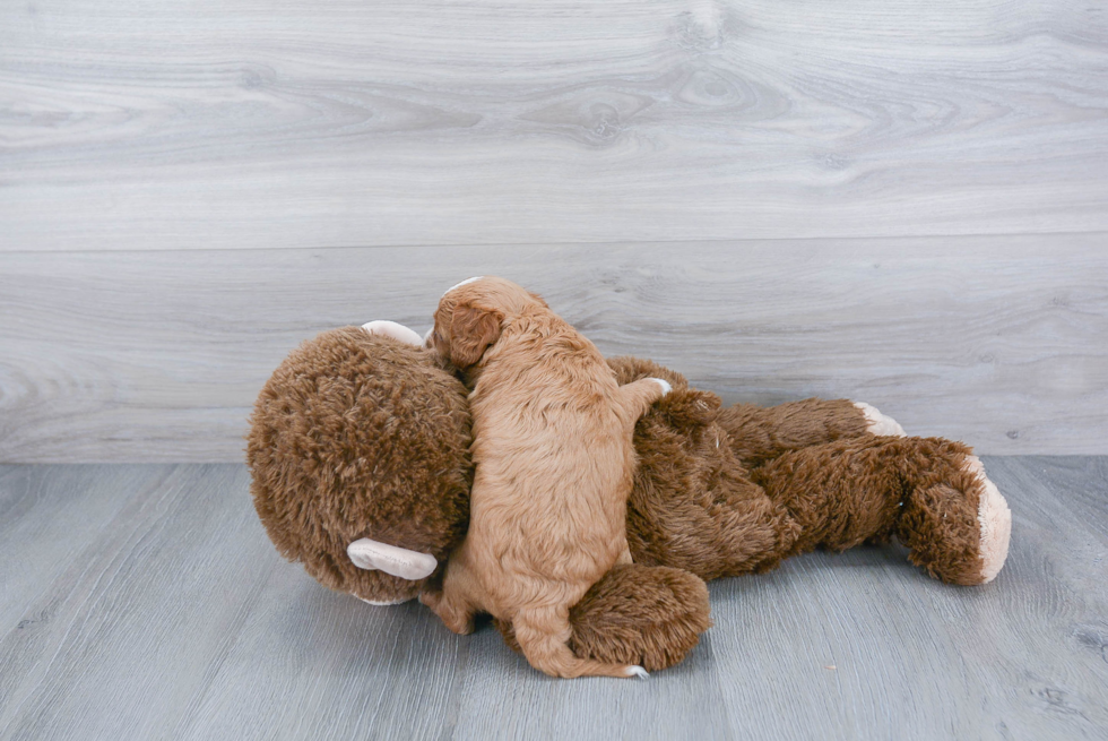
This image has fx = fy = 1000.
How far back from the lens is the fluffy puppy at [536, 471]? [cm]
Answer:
~68.0 centimetres.
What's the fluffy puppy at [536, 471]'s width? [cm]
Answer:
~11.1 centimetres.
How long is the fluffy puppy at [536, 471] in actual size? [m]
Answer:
~0.266 metres.
